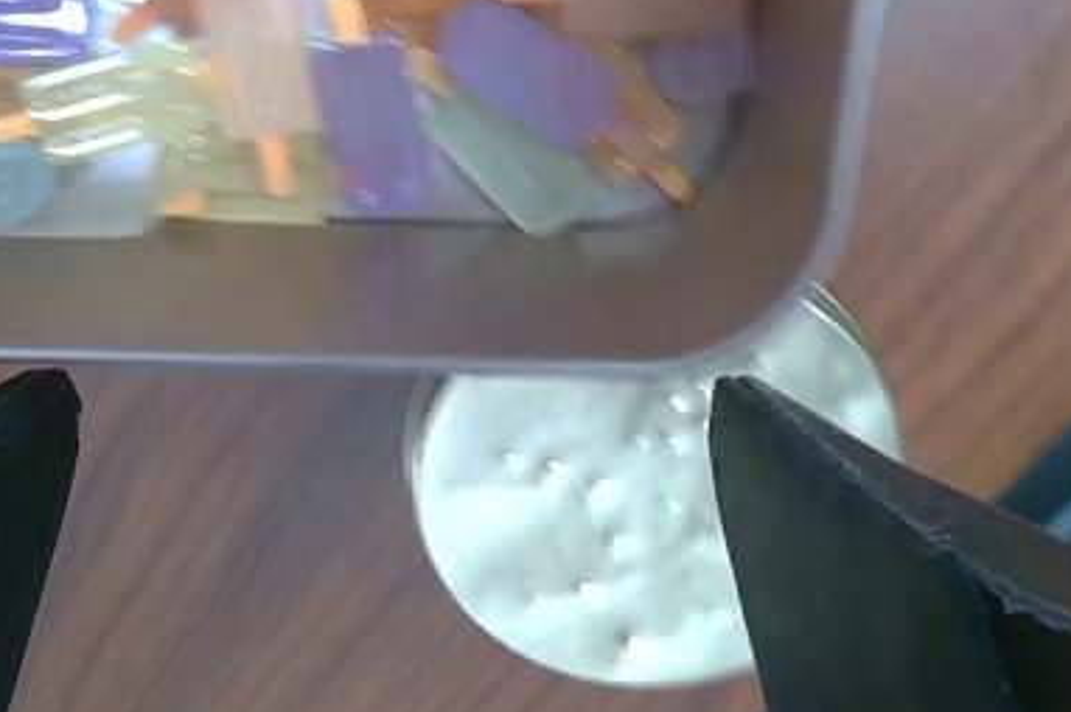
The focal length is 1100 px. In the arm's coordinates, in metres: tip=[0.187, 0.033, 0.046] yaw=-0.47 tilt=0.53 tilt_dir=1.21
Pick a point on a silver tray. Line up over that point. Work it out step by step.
Silver tray: pixel (379, 326)
Spot straight below the gripper: (413, 302)
Error right in the image ~ -0.001 m
Error up in the image ~ 0.013 m, after correcting for the viewing angle (in raw pixels, the point is below the landing spot)
Image right, in the arm's axes = (cos(yaw), sin(yaw)) = (cos(-0.47), sin(-0.47)) = (0.892, -0.453)
Image up, in the arm's axes = (-sin(yaw), cos(yaw)) = (0.453, 0.892)
Move = error right * image right + error up * image up = -0.001 * (0.892, -0.453) + 0.013 * (0.453, 0.892) = (0.005, 0.012) m
Target = tip + move = (0.187, 0.033) + (0.005, 0.012) = (0.192, 0.045) m
Length of the move = sqrt(0.005**2 + 0.012**2) = 0.013 m
Lined up before moving (within 0.02 m)? 0.013 < 0.02, so yes
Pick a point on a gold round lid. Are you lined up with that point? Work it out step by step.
Gold round lid: pixel (646, 508)
Spot straight below the gripper: (413, 302)
Error right in the image ~ 0.041 m
Error up in the image ~ -0.034 m
Image right, in the arm's axes = (cos(yaw), sin(yaw)) = (cos(-0.47), sin(-0.47)) = (0.892, -0.453)
Image up, in the arm's axes = (-sin(yaw), cos(yaw)) = (0.453, 0.892)
Move = error right * image right + error up * image up = 0.041 * (0.892, -0.453) + (-0.034) * (0.453, 0.892) = (0.021, -0.049) m
Target = tip + move = (0.187, 0.033) + (0.021, -0.049) = (0.208, -0.016) m
Length of the move = sqrt(0.021**2 + (-0.049)**2) = 0.053 m
Lined up (within 0.02 m)? 0.053 >= 0.02, so no
